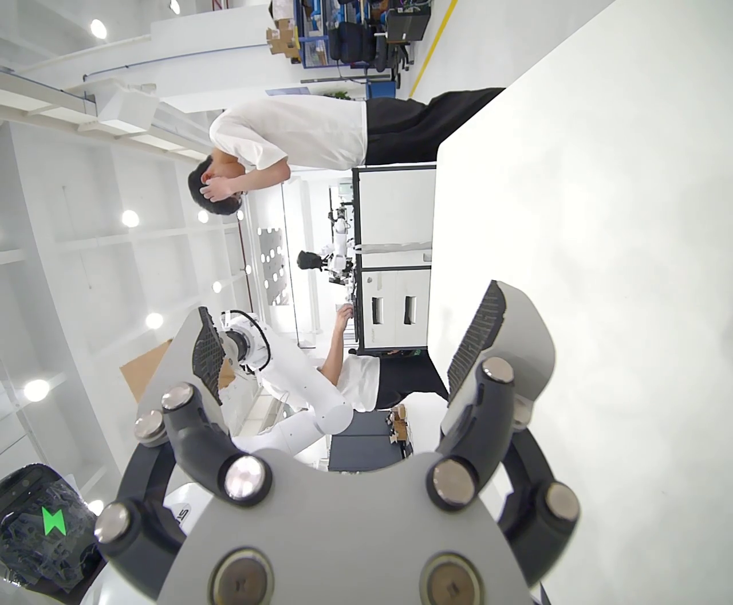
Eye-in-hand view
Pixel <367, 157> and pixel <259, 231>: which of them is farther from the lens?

pixel <259, 231>

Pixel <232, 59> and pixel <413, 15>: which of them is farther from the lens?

pixel <232, 59>

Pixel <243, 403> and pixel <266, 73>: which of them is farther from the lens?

pixel <243, 403>

